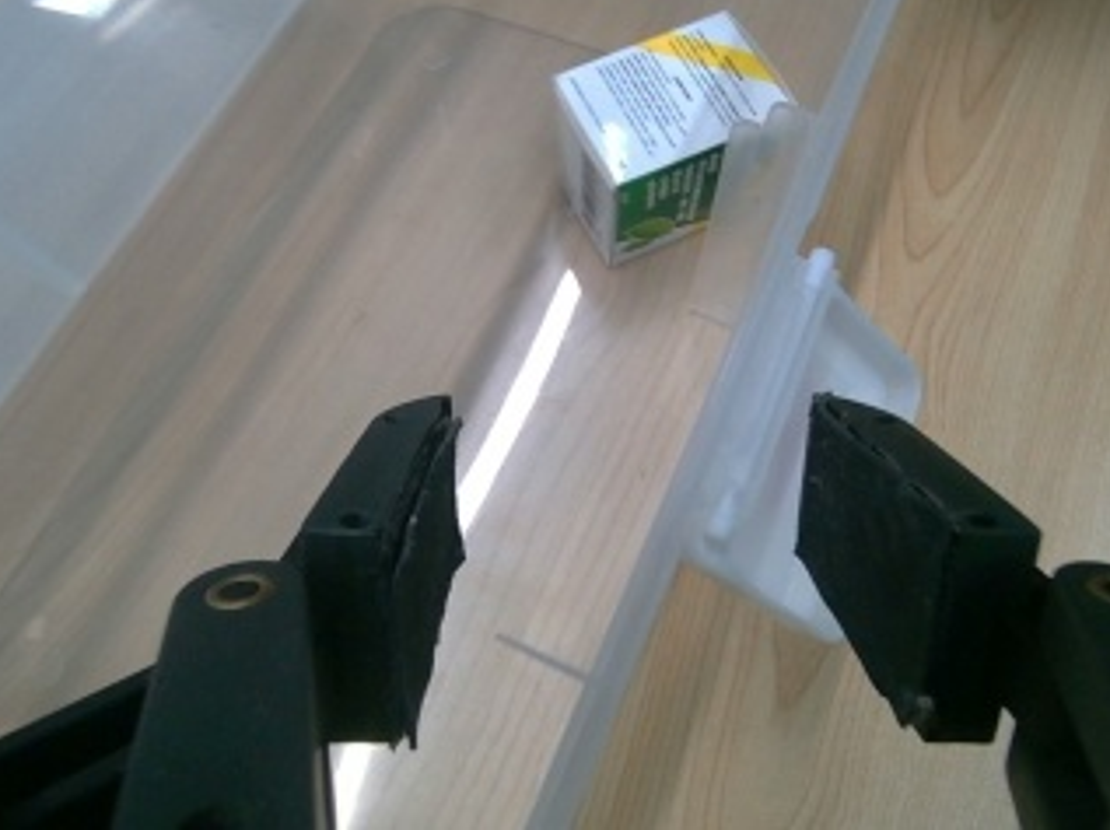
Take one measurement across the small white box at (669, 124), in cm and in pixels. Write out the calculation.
Physical size ≈ 5.7 cm
Opposite edges: (637, 42), (706, 215)
Size in pixels = √((706 - 637)² + (215 - 42)²) = 186 px
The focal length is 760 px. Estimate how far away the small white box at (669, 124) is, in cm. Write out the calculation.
Depth = focal length · physical size / size in pixels = 760 · 5.7 / 186 = 23.3 cm
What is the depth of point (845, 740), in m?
0.212
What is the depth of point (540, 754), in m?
0.214
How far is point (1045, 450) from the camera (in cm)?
23.7
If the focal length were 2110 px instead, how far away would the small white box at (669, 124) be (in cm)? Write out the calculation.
Depth = focal length · physical size / size in pixels = 2110 · 5.7 / 186 = 64.7 cm
